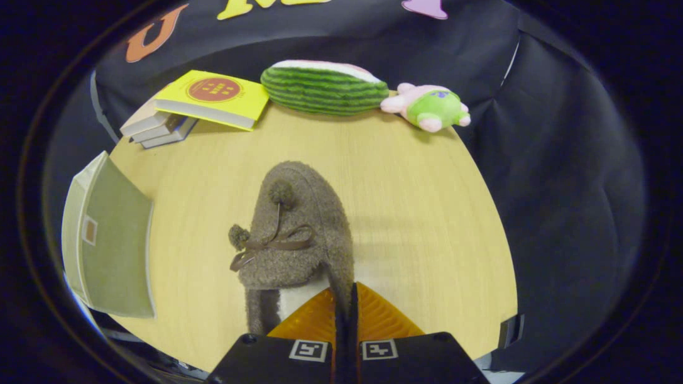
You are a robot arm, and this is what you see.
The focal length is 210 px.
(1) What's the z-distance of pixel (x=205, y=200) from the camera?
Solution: About 0.307 meters.
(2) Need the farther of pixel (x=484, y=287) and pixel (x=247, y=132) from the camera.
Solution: Pixel (x=247, y=132) is the more distant one.
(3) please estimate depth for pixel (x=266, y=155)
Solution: The camera is 0.377 meters from pixel (x=266, y=155).
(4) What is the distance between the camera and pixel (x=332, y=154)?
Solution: About 0.388 meters from the camera.
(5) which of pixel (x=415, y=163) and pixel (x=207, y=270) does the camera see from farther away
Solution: Pixel (x=415, y=163) is the farther one.
